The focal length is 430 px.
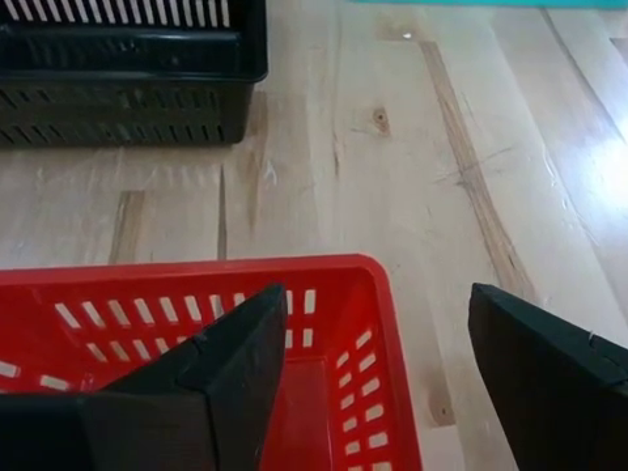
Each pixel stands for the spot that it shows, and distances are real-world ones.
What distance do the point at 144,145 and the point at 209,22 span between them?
91 millimetres

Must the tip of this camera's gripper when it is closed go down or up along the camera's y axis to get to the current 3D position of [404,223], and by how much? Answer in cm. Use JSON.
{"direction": "up", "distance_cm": 2.4}

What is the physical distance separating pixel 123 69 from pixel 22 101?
7.7cm

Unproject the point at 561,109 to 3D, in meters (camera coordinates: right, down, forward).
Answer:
(0.150, -0.077, 0.246)

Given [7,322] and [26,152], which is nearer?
[7,322]

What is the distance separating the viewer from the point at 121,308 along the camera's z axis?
0.136 meters

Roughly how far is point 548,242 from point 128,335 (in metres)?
0.184

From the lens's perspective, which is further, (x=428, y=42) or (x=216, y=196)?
(x=428, y=42)

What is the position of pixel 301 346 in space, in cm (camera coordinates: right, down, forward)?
(-0.4, 4.1, 15.8)

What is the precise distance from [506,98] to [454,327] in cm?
15.2

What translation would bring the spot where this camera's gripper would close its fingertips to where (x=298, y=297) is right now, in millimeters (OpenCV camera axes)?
(-23, 1, 25)

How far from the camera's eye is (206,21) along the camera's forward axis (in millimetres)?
247

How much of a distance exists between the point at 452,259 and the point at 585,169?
10.4 centimetres

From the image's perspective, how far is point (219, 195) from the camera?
0.201 meters

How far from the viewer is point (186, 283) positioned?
12.4 cm

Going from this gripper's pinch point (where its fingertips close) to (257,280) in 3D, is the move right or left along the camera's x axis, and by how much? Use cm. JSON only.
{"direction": "left", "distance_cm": 3.5}

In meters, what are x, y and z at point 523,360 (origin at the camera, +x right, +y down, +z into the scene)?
(0.041, 0.024, 0.080)

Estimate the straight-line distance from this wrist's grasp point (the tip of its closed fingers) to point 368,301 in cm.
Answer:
1.6

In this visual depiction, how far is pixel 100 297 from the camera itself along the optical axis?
0.124 m

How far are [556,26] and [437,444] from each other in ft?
0.961

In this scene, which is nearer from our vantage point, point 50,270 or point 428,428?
point 50,270

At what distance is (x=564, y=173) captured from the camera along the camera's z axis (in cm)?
22.0

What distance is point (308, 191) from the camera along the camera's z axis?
20.4cm

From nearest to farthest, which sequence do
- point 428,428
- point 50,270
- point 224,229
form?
point 50,270
point 428,428
point 224,229

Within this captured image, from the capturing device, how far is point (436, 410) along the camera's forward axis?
0.518ft

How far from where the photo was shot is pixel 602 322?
0.586ft

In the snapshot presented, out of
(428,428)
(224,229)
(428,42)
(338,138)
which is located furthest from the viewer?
(428,42)
